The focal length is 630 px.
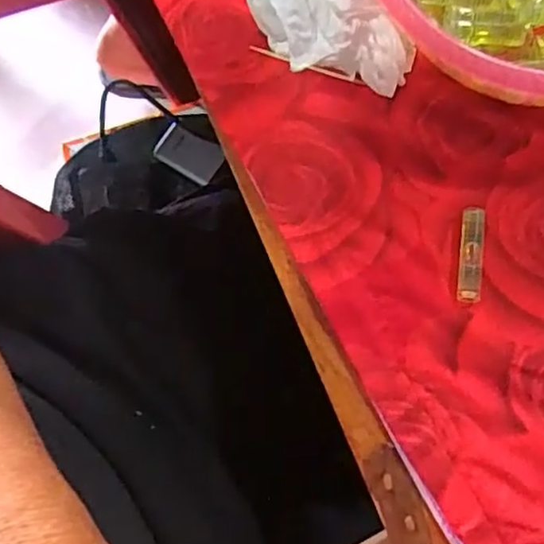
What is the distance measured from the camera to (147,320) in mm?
348

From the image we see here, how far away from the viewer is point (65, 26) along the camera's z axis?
2.885 ft

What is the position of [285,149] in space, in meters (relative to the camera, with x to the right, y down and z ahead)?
(0.007, -0.057, 0.293)

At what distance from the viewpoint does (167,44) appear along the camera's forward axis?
644mm

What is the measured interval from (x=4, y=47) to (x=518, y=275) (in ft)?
2.90

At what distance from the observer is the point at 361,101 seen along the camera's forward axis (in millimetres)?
292

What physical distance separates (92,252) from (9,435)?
0.577ft

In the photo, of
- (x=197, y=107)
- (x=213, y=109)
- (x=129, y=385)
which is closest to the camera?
(x=213, y=109)

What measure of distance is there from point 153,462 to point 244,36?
8.31 inches

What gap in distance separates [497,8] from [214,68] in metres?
0.13

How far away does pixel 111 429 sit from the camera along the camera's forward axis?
327mm

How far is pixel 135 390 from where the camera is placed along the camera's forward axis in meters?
0.34

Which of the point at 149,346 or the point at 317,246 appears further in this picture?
the point at 149,346

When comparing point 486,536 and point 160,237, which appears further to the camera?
point 160,237

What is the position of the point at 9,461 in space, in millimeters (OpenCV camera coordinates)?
(-71, 51, 187)

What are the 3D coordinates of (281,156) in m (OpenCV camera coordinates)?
(0.005, -0.054, 0.292)

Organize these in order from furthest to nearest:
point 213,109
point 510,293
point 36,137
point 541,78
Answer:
point 36,137 > point 213,109 > point 510,293 > point 541,78

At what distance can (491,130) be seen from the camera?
0.28 meters

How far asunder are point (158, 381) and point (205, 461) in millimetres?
47

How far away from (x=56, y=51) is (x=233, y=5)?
68.4cm

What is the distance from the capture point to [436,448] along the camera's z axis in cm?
24.7

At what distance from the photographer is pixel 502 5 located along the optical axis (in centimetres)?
27.2

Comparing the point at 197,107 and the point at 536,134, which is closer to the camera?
the point at 536,134
